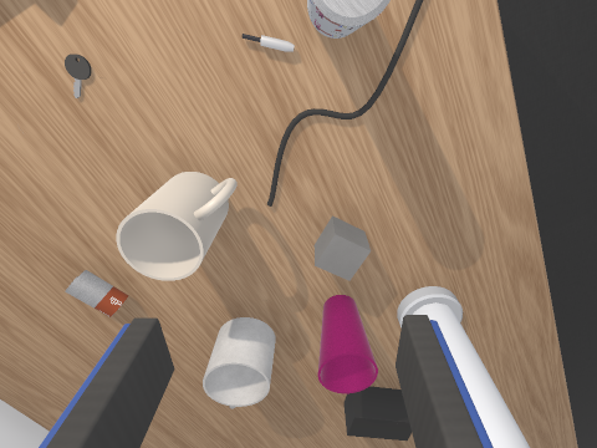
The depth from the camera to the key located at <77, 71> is 0.33 m.
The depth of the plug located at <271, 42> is 0.30 m.
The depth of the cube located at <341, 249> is 0.36 m.
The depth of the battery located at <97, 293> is 0.42 m.
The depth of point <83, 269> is 0.44 m.
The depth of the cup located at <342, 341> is 0.36 m.
